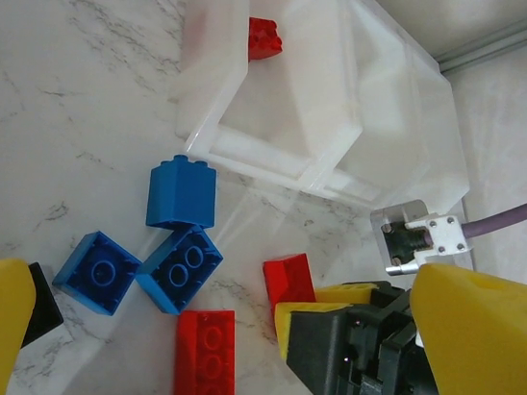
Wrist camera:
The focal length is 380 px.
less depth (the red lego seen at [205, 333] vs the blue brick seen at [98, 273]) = The blue brick
